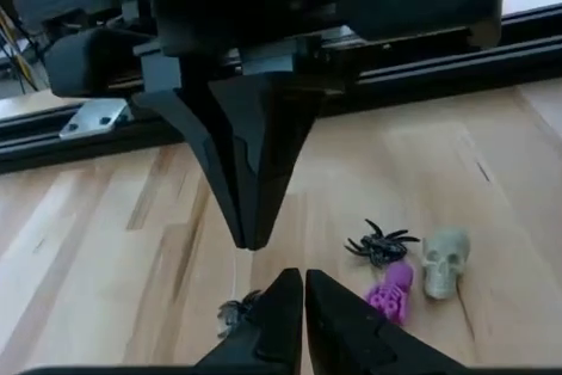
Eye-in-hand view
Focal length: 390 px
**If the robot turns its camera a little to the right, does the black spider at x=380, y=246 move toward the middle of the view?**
yes

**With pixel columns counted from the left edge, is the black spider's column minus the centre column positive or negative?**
positive

